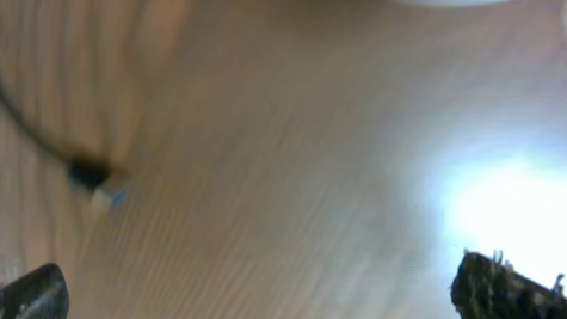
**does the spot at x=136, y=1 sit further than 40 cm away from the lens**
No.

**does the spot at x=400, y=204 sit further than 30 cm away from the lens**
No.

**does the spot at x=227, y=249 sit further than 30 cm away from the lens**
No.

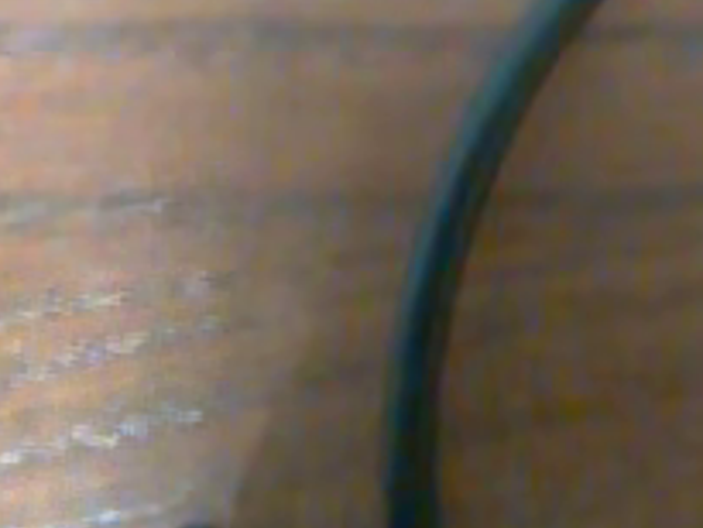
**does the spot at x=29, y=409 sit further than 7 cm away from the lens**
Yes.

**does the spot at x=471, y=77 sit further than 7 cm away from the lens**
Yes.

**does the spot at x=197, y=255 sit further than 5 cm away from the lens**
Yes.

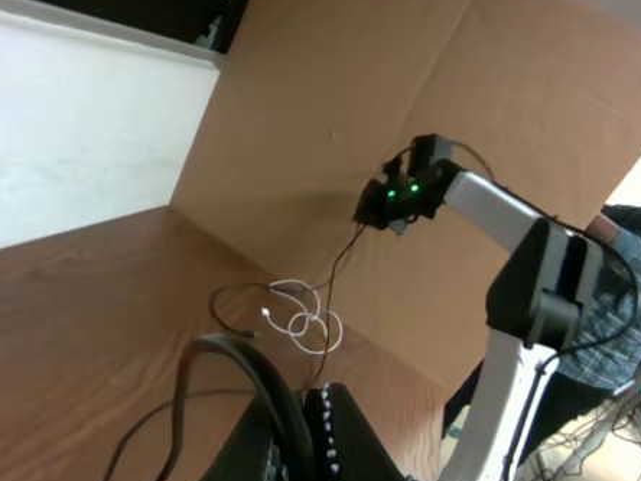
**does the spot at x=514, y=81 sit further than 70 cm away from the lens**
Yes.

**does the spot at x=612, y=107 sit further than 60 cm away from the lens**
Yes.

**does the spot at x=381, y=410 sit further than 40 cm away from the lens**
Yes.

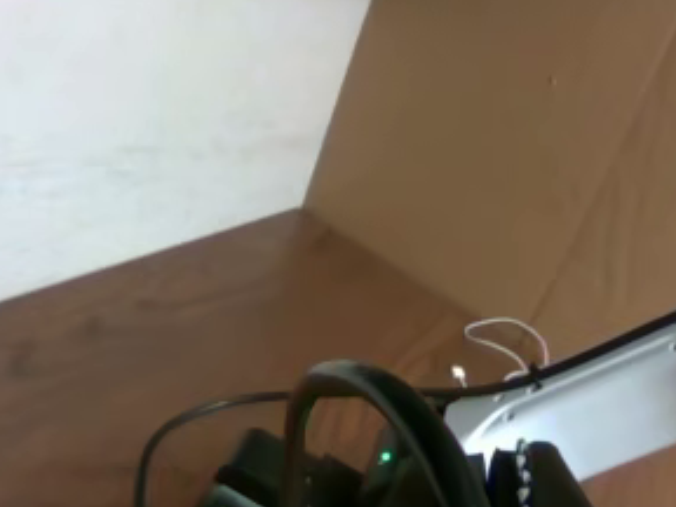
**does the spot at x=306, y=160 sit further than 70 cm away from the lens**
Yes.

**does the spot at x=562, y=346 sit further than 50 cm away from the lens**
Yes.

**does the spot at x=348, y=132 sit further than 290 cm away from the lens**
No.

